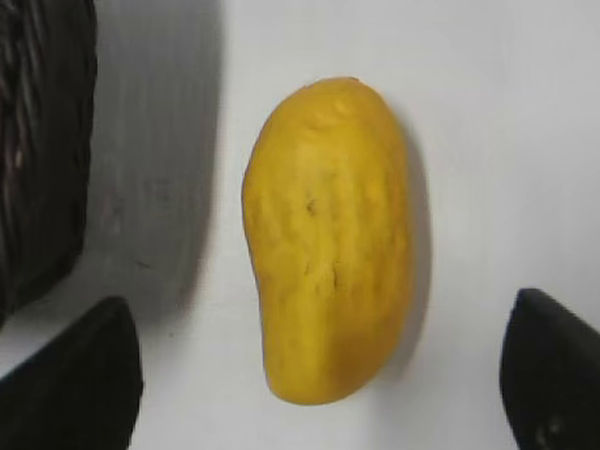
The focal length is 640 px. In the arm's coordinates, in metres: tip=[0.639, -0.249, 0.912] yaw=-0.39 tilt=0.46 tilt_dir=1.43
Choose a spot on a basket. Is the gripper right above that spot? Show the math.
Basket: at (21, 215)
Where the gripper would land: (348, 303)
Error right in the picture: about -0.089 m
Error up in the picture: about 0.027 m
Picture right, in the arm's axes = (cos(yaw), sin(yaw)) = (cos(-0.39), sin(-0.39)) = (0.925, -0.380)
Picture up, in the arm's axes = (-sin(yaw), cos(yaw)) = (0.380, 0.925)
Move = error right * picture right + error up * picture up = -0.089 * (0.925, -0.380) + 0.027 * (0.380, 0.925) = (-0.072, 0.059) m
Goal = tip + move = (0.639, -0.249) + (-0.072, 0.059) = (0.567, -0.190) m
Distance to move = sqrt((-0.072)^2 + 0.059^2) = 0.093 m
Lined up (within 0.02 m)? 0.093 >= 0.02, so no
